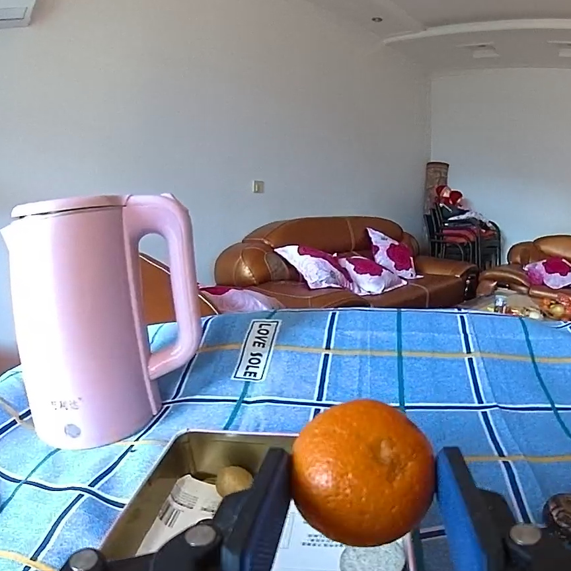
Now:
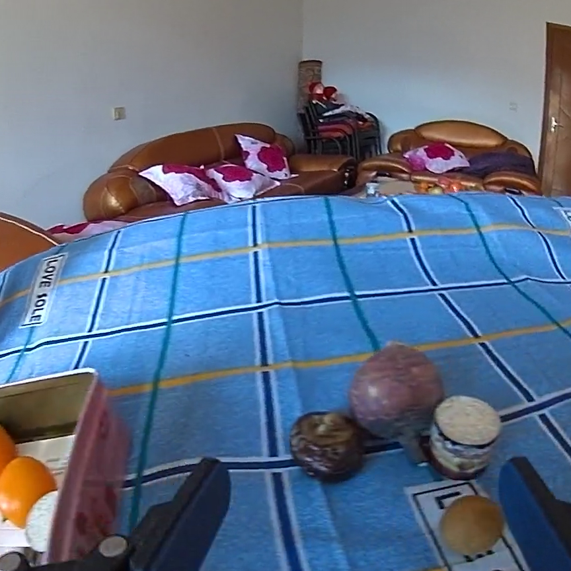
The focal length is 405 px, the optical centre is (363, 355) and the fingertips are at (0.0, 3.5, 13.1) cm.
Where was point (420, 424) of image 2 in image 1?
out of view
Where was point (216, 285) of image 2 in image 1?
[439, 382]
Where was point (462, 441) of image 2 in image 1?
out of view
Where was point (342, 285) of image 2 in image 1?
[543, 397]
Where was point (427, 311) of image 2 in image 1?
out of view
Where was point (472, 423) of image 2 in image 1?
out of view
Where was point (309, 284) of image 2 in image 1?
[518, 393]
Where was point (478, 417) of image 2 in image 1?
out of view
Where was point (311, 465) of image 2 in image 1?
[567, 530]
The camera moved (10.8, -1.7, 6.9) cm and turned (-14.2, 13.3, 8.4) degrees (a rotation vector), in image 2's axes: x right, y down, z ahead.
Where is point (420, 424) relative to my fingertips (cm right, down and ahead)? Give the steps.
Same point in image 1: out of view, so can't triangulate
Depth ≈ 19.6 cm
Right of the camera = (x - centre x) * depth / focal length = (420 - 363) * 19.6 / 405 = 2.8 cm
Down from the camera = (y - centre y) * depth / focal length = (424 - 355) * 19.6 / 405 = 3.3 cm
Offset = (right, down, depth) - fingertips = (2.8, 3.3, 19.6) - (0.0, 3.5, 13.1) = (2.8, -0.2, 6.5) cm
Would the fingertips close on that exact spot? no
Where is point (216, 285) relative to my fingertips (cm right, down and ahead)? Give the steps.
Same point in image 1: (439, 382)
Lens distortion: too large to triangulate
Depth ≈ 33.5 cm
Right of the camera ≈ -12.9 cm
Down from the camera ≈ -6.1 cm
Offset = (right, down, depth) - fingertips = (-12.9, -6.1, 33.5) - (0.0, 3.5, 13.1) = (-12.9, -9.6, 20.4) cm
Would the fingertips close on that exact spot? no
